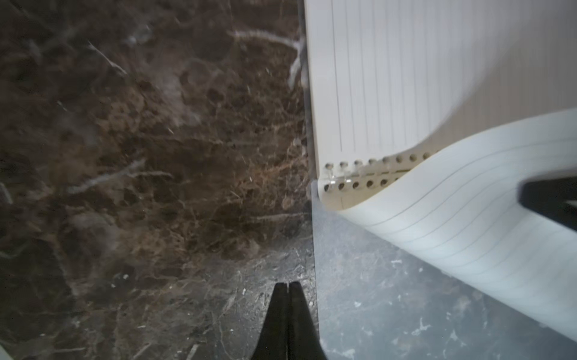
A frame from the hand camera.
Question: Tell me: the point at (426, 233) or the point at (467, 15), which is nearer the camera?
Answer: the point at (426, 233)

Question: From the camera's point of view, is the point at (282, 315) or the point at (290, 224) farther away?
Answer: the point at (290, 224)

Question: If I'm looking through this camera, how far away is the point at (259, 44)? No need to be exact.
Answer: ~13 cm

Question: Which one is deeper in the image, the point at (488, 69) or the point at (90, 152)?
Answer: the point at (488, 69)

